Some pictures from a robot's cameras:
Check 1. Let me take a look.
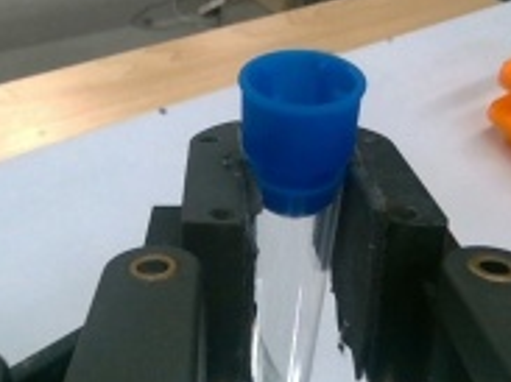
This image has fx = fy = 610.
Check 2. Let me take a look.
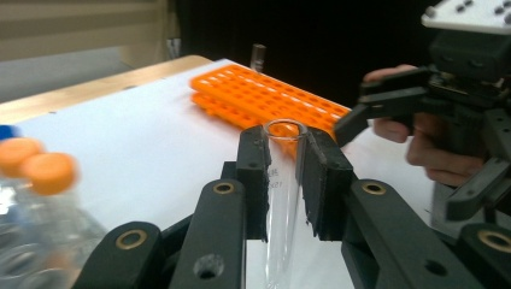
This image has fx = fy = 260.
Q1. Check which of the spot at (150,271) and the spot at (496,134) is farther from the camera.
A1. The spot at (496,134)

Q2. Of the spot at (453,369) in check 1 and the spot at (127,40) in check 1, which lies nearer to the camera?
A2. The spot at (453,369) in check 1

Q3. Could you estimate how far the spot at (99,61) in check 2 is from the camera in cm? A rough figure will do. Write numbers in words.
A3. One hundred ninety-eight centimetres

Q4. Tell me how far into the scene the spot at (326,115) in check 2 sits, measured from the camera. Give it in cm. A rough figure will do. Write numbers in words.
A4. Thirty-nine centimetres

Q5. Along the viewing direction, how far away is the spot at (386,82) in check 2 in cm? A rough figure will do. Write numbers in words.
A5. Twenty-three centimetres

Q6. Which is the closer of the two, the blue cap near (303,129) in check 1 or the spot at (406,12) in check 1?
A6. The blue cap near (303,129) in check 1

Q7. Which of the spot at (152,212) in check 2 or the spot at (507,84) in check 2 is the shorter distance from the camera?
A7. The spot at (507,84) in check 2

